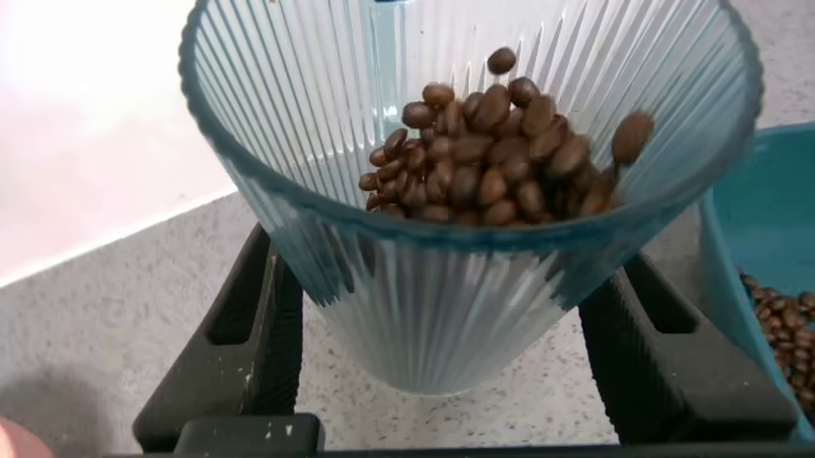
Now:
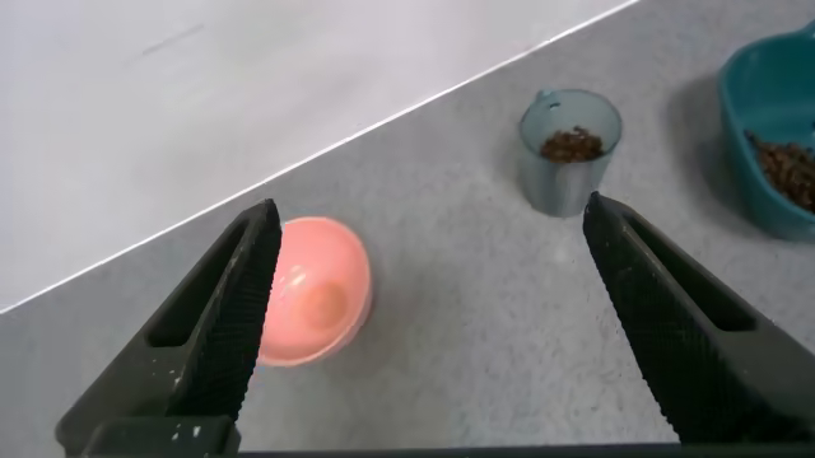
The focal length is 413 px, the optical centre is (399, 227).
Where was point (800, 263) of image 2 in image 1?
out of view
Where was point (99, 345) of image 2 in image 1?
out of view
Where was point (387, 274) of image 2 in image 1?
out of view
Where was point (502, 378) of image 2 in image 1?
out of view
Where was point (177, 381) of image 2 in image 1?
on the gripper
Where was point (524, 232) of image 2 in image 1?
[371, 426]
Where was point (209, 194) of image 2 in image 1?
out of view
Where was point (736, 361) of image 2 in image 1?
on the gripper
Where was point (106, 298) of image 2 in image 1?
out of view
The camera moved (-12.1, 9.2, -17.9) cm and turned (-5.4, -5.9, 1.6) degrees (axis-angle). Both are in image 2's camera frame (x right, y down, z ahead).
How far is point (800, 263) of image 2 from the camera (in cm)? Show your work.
Same point in image 1: out of view, so can't triangulate
Depth by eye ≈ 36.1 cm
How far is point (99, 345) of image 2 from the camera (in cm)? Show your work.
Same point in image 1: out of view, so can't triangulate
Depth by eye ≈ 51.7 cm
